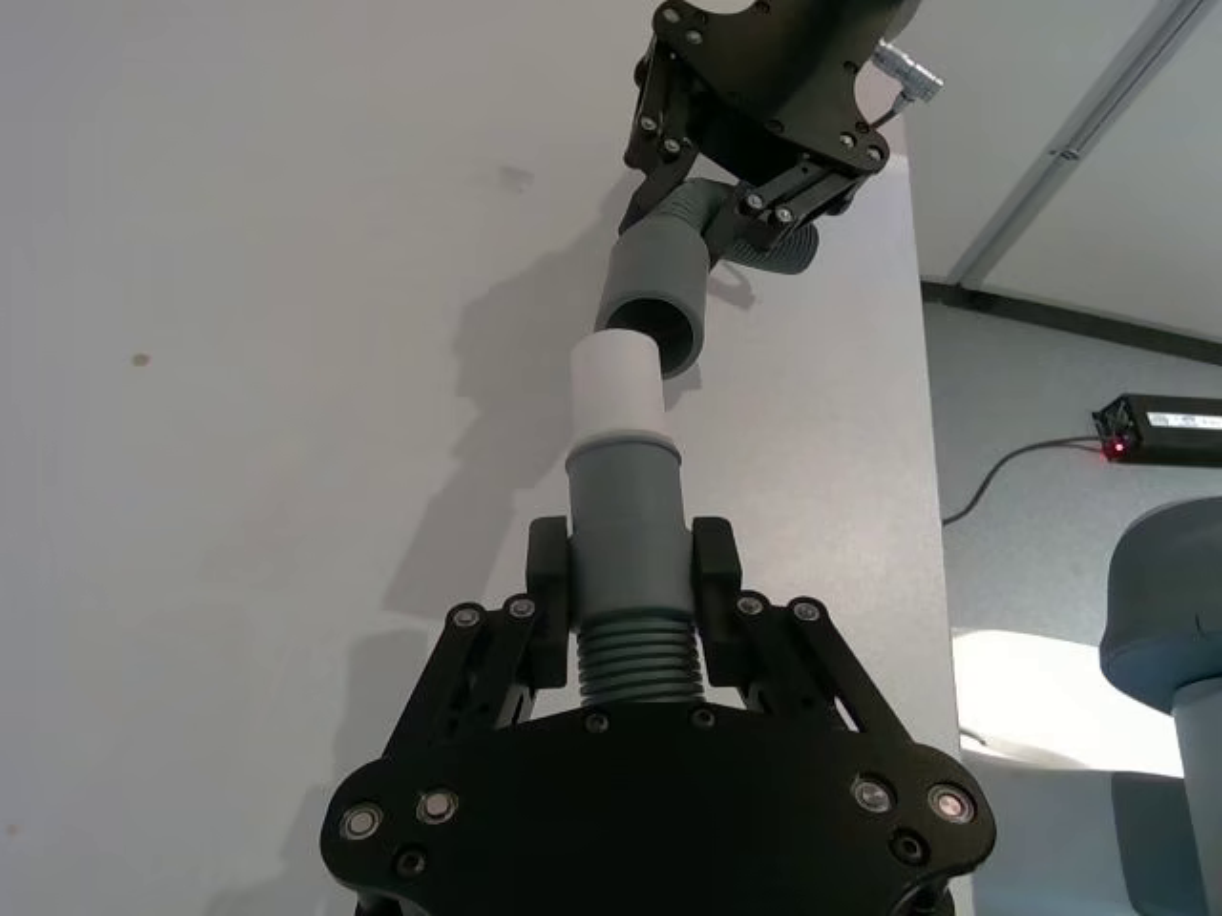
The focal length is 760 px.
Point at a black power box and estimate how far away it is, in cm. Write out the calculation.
Pixel: (1142, 428)
Opposite edges: (1155, 462), (1159, 395)
Size in pixels = √((1159 − 1155)² + (462 − 395)²) = 67 px
Actual size ≈ 11.6 cm
Depth = focal length × actual size ÷ size in pixels = 760 × 11.6 ÷ 67 = 131.6 cm
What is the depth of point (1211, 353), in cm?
147.8
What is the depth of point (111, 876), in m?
0.203
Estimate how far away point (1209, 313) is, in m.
1.382
